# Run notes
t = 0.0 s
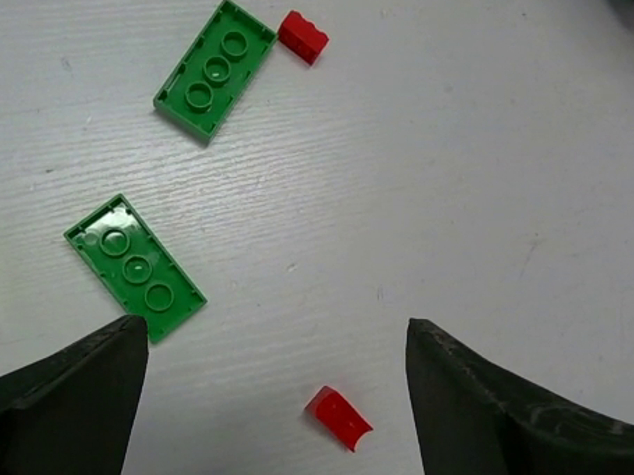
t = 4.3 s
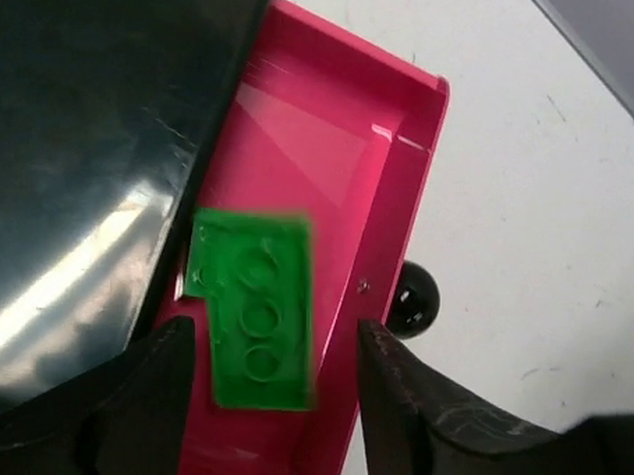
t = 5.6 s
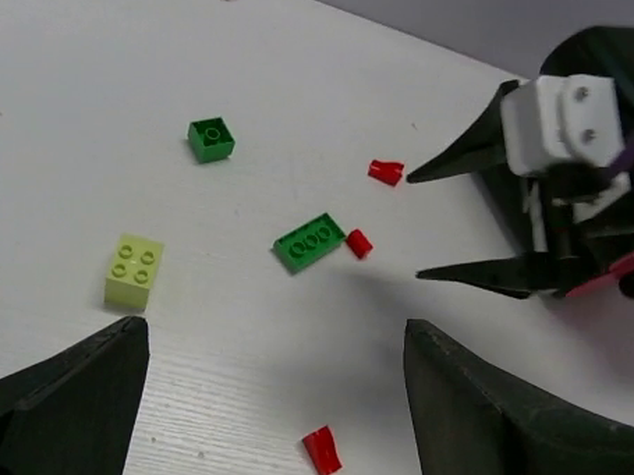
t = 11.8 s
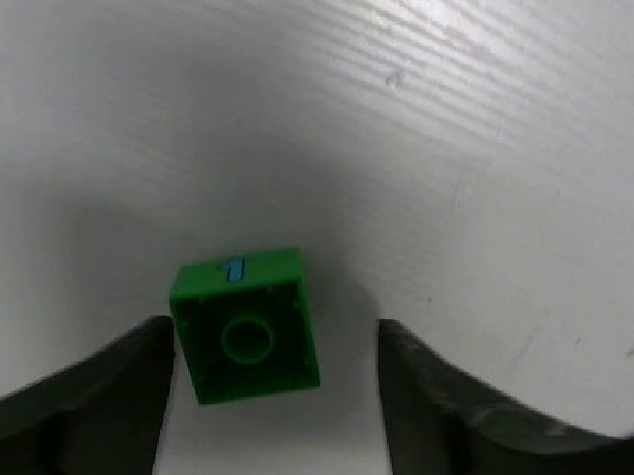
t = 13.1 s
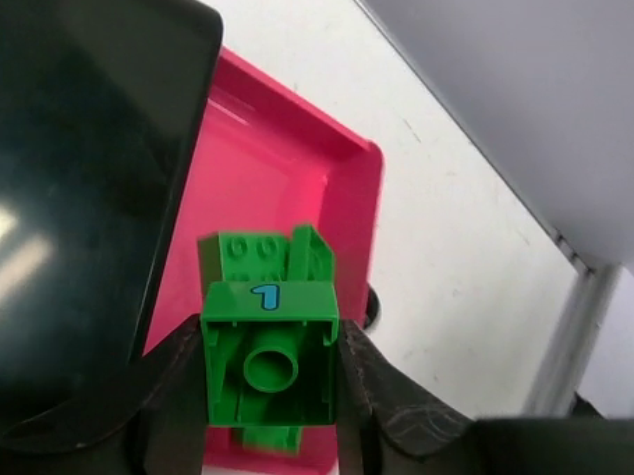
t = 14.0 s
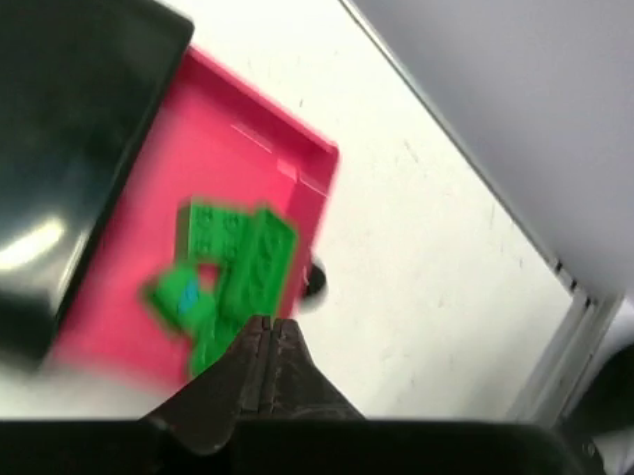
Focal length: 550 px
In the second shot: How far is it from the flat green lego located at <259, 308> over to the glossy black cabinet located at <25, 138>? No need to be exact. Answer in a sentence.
The vector from the flat green lego located at <259, 308> to the glossy black cabinet located at <25, 138> has a length of 0.09 m.

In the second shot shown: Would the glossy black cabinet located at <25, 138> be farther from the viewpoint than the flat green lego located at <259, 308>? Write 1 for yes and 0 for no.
0

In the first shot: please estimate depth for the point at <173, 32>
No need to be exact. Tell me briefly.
The depth of the point at <173, 32> is 0.27 m.

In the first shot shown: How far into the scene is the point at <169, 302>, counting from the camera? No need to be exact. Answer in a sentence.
The z-distance from the camera to the point at <169, 302> is 0.25 m.

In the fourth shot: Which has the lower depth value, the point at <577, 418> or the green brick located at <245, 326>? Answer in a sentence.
In the depth comparison of the point at <577, 418> and the green brick located at <245, 326>, the closer one is the green brick located at <245, 326>.

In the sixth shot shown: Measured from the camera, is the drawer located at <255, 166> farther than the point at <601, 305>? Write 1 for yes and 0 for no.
0

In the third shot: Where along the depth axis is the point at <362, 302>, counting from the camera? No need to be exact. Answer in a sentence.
The distance between the camera and the point at <362, 302> comes out to 0.49 m.

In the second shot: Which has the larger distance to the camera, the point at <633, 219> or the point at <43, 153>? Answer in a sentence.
Of the point at <633, 219> and the point at <43, 153>, the more distant from the viewpoint is the point at <633, 219>.

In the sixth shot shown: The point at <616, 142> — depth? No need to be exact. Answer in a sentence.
The range from the camera to the point at <616, 142> is 0.56 m.

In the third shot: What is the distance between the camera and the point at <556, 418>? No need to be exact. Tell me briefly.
The depth of the point at <556, 418> is 0.08 m.

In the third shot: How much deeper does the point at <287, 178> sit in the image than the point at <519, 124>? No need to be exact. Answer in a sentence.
The depth gap between the point at <519, 124> and the farther point at <287, 178> is 0.27 m.

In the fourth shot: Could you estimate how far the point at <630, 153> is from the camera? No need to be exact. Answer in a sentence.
As far as I can tell, the point at <630, 153> is 0.15 m from the camera.

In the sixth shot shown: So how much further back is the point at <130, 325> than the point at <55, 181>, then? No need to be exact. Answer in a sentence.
With the point at <55, 181> set to zero depth, the point at <130, 325> sits at 0.05 m.

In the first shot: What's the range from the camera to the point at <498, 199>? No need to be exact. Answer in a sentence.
The camera sees the point at <498, 199> at a depth of 0.32 m.

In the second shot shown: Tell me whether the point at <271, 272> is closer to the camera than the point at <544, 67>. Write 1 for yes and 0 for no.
1

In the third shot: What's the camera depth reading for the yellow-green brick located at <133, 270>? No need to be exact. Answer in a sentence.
As far as I can tell, the yellow-green brick located at <133, 270> is 0.38 m from the camera.

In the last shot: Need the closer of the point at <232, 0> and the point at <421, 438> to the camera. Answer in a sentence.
Looking at the point at <232, 0> and the point at <421, 438>, the camera sits closer to the point at <421, 438>.

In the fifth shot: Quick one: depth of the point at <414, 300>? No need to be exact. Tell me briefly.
The depth of the point at <414, 300> is 0.48 m.

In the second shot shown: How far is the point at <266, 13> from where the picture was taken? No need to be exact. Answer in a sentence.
From where the picture was taken, the point at <266, 13> is about 0.18 m away.

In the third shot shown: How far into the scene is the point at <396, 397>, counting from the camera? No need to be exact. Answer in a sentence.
From the lens, the point at <396, 397> is about 0.45 m away.

